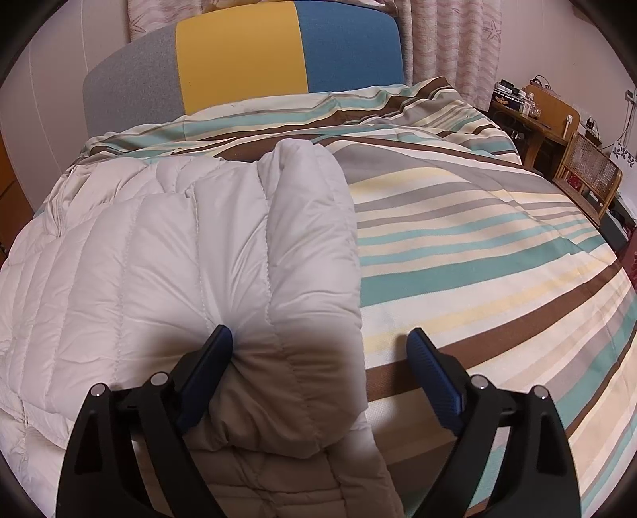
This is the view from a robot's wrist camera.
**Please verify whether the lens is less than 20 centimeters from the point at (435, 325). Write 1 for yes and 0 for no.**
1

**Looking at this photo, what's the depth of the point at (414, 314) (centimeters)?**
about 12.6 centimeters

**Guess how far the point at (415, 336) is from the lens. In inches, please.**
about 4.0 inches

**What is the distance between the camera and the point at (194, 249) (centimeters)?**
about 11.7 centimeters

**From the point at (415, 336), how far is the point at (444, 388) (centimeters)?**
about 3.4 centimeters

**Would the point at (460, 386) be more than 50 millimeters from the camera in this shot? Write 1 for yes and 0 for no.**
1

